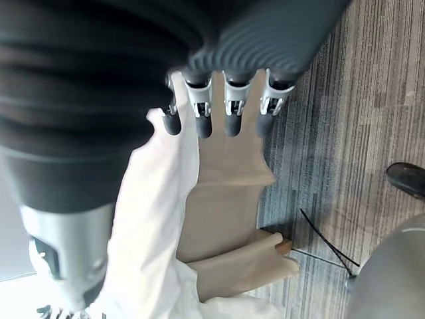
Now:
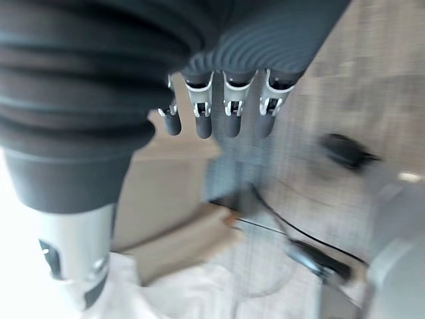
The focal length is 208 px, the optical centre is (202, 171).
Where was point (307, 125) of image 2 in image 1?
[368, 155]
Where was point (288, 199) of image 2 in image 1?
[348, 230]
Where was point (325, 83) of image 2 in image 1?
[385, 113]
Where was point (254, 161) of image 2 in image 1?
[309, 189]
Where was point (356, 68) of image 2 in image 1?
[420, 99]
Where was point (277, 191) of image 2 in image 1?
[336, 221]
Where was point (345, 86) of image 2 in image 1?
[409, 115]
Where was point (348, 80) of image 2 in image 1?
[412, 110]
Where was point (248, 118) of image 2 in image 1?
[303, 147]
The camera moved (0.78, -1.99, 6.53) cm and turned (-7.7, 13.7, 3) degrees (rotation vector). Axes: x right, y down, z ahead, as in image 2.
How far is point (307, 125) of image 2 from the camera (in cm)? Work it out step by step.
Match in image 1: (368, 155)
Lens distortion: small
Without the rotation = (368, 155) rotated by (7.7, -13.7, -3) degrees = (299, 124)
Shift in x = 299 − 307 = -8 px, too small to triangulate
Depth ≈ 57.2 cm
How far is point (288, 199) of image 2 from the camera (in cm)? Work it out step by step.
Match in image 1: (348, 230)
Lens distortion: small
Without the rotation = (348, 230) rotated by (7.7, -13.7, -3) degrees = (283, 190)
Shift in y = 190 − 199 = -9 px, too small to triangulate
Depth ≈ 63.3 cm
